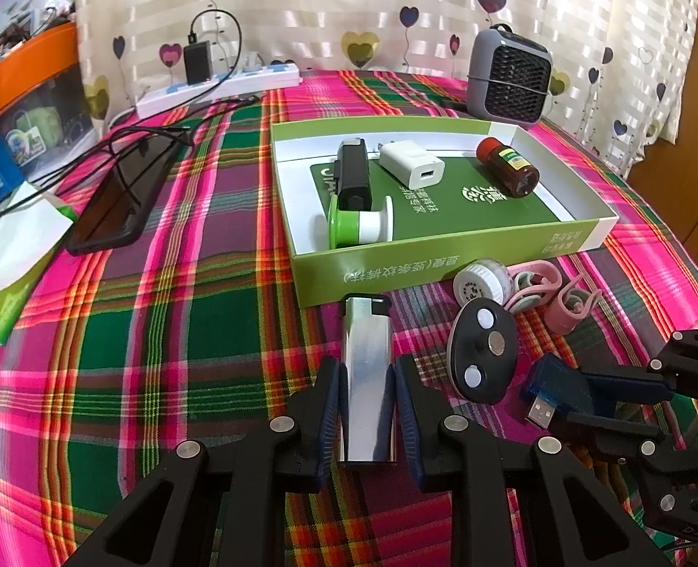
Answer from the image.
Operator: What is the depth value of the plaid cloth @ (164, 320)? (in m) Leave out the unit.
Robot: 0.140
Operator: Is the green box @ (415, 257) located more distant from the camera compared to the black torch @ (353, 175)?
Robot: no
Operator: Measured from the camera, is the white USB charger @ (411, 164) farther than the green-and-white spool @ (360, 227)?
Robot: yes
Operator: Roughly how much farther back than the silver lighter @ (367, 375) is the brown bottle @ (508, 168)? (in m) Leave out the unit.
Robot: 0.089
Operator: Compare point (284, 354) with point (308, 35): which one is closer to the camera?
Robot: point (284, 354)
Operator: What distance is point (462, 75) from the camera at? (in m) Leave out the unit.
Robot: 0.501
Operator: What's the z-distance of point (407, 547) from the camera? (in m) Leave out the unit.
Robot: 0.083
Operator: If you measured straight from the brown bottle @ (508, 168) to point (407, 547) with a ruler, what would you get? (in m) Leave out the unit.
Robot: 0.248
